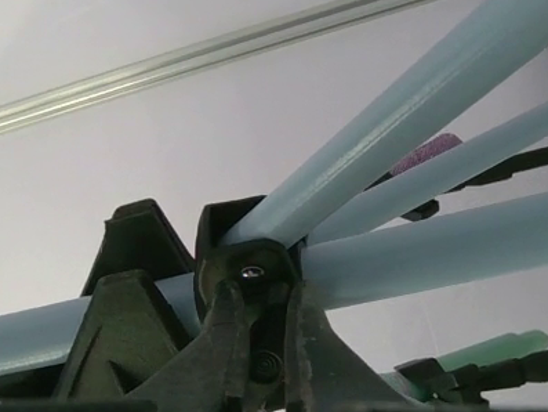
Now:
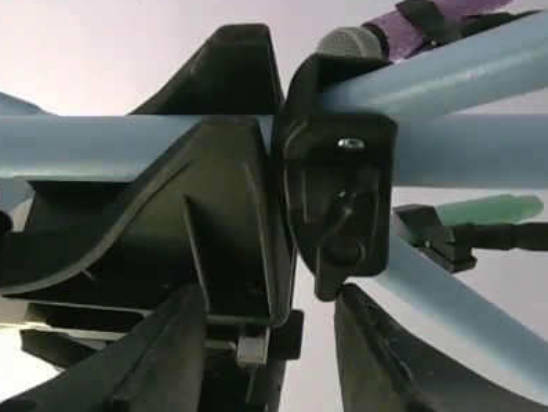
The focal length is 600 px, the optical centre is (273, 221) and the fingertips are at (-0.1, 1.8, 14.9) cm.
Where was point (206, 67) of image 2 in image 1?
[111, 244]
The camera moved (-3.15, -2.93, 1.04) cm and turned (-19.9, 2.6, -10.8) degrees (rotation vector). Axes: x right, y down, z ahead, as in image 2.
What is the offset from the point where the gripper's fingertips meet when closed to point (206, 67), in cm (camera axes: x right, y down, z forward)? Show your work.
Same point in image 1: (111, 244)
Lens distortion: small
Corrected for the turn = (111, 244) rotated by (19.9, -2.6, 10.8) degrees = (90, -7)
Disparity in x = 90 - 206 = -116 px
Pixels from centre = 90 - 273 = -183 px
Depth = (focal length · move right - pixels from centre · move ahead) / disparity = (600 · (-3.15) - (-183) · 1.04) / (-116) = (-1890 - (-190.32)) / (-116) = -1699.68 / (-116) = 14.7 cm
Right of the camera = (x - centre x) · depth / focal length = (206 - 273) · 14.7 / 600 = -1.6 cm
Down from the camera = (y - centre y) · depth / focal length = (67 - 221) · 14.7 / 600 = -3.8 cm
Offset = (right, down, depth) - fingertips = (-1.6, -3.8, 14.7) - (-0.1, 1.8, 14.9) = (-1.5, -5.6, -0.2) cm
Between the fingers? no
